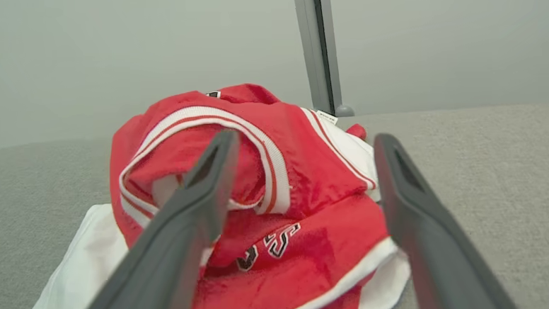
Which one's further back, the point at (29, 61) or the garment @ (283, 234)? the point at (29, 61)
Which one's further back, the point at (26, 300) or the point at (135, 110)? the point at (135, 110)
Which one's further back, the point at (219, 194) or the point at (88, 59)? the point at (88, 59)
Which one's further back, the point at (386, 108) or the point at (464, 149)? the point at (386, 108)
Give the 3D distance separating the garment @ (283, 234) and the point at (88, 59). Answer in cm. 77.4 cm
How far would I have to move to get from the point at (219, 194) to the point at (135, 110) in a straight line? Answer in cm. 82.5 cm
